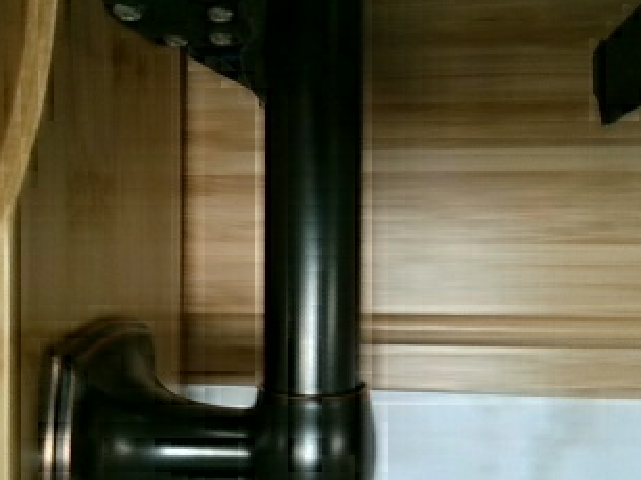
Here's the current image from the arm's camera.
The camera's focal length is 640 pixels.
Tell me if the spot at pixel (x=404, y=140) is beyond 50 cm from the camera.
No.
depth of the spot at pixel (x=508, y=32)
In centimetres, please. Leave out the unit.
20.9
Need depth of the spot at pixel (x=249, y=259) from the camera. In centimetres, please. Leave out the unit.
21.5
